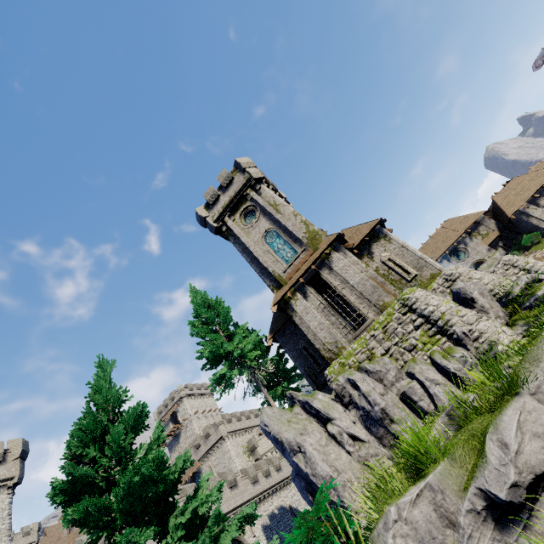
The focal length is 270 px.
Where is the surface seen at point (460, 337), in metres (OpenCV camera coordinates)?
(8.50, 2.97, 12.28)

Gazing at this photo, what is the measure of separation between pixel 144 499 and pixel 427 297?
1423 cm

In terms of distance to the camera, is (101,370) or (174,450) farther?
(174,450)

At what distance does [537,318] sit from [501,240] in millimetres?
26843

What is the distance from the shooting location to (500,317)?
12.5 m

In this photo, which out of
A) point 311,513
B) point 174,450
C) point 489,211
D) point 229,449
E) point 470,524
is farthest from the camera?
point 174,450

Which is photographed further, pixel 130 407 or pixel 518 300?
pixel 518 300

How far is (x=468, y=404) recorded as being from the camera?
4.71m

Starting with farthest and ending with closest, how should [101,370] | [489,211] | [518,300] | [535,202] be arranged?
[489,211] > [535,202] > [518,300] > [101,370]

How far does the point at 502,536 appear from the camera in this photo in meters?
3.45

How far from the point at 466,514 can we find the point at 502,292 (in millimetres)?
14138

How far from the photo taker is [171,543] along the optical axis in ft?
24.3

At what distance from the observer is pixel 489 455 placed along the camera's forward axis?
3.61 m

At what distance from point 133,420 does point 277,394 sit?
13.9m

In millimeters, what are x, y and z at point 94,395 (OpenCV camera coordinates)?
(-6612, 4614, 10148)

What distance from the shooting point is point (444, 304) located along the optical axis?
13438mm

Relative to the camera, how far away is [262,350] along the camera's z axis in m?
23.8

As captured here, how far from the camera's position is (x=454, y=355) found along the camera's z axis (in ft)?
38.5

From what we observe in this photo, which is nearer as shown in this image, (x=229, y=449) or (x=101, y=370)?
(x=101, y=370)

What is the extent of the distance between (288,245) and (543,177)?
28.9 meters

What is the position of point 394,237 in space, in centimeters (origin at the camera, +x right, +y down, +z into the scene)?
(893, -250, 1978)

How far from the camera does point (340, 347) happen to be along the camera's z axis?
16.4 meters

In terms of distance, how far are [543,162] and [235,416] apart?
61.9 meters
